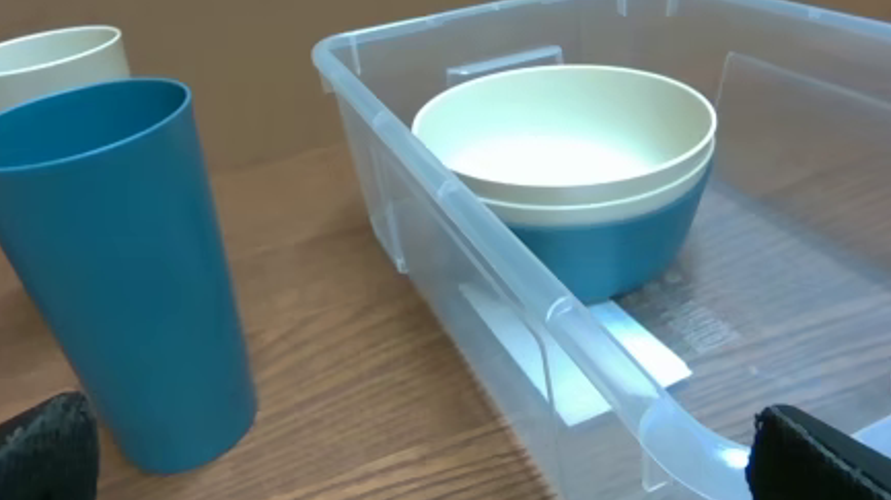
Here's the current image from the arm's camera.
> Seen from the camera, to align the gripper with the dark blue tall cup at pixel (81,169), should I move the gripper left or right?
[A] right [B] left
B
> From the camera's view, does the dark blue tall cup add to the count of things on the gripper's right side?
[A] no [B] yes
A
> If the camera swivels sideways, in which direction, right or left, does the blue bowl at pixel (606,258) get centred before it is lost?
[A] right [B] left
A
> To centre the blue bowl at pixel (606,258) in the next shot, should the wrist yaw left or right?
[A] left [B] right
B
